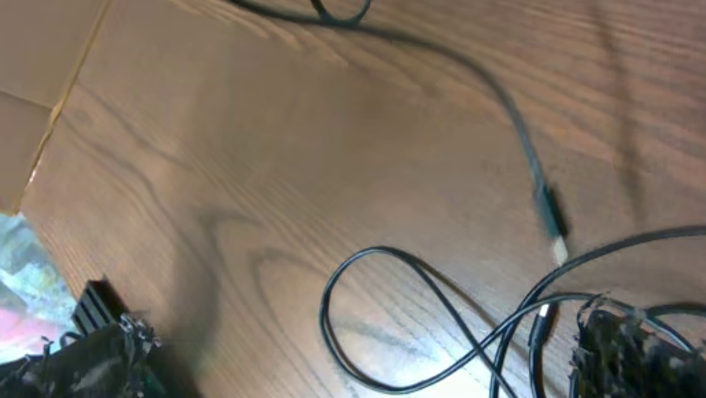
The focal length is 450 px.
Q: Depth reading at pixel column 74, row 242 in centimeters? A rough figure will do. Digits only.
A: 67
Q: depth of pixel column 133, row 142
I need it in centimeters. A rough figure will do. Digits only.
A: 63
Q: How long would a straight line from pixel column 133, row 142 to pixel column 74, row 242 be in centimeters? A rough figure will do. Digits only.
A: 19
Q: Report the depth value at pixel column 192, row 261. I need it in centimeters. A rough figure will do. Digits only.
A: 51
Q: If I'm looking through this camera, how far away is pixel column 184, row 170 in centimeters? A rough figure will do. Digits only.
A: 55
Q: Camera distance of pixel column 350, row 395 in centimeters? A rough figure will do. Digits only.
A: 37
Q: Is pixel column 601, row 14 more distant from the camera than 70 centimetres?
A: no
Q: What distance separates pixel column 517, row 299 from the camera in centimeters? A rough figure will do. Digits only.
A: 31
